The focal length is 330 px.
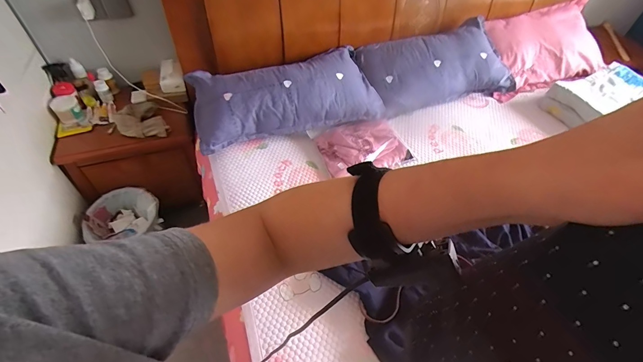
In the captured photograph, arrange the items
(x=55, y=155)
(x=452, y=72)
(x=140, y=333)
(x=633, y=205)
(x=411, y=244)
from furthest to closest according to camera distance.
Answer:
(x=452, y=72) > (x=55, y=155) > (x=411, y=244) > (x=140, y=333) > (x=633, y=205)

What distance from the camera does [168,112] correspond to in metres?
1.368

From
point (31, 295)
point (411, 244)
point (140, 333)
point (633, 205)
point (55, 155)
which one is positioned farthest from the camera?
point (55, 155)

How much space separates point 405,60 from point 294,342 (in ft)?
3.707

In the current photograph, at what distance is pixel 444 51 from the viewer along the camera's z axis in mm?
1367

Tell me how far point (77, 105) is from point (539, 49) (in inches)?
78.51

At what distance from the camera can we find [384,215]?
22.6 centimetres

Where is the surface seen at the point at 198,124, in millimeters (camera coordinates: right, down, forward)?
(-437, -201, 1156)

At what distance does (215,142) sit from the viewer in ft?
3.620

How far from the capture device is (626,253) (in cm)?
15.7

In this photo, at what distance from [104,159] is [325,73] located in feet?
2.980

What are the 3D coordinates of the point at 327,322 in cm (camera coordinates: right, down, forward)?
(1.4, 35.7, 82.0)

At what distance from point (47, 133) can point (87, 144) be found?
12.6cm

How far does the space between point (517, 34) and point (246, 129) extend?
4.321 feet

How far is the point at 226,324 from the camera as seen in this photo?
811mm

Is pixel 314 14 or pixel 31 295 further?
pixel 314 14

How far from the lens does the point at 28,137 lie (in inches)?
43.35

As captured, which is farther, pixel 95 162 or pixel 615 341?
pixel 95 162

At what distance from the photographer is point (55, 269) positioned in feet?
0.574

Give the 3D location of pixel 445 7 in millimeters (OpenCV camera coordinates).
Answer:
(565, -791, 1483)

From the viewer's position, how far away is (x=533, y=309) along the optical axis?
0.660 ft

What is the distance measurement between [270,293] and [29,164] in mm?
1016
